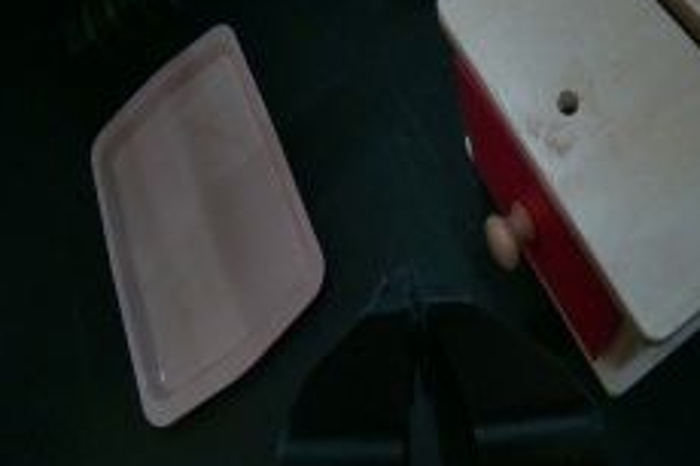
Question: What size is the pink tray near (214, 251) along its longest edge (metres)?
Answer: Approximately 0.212 metres.

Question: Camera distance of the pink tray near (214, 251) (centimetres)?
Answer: Depth: 33.9 centimetres.

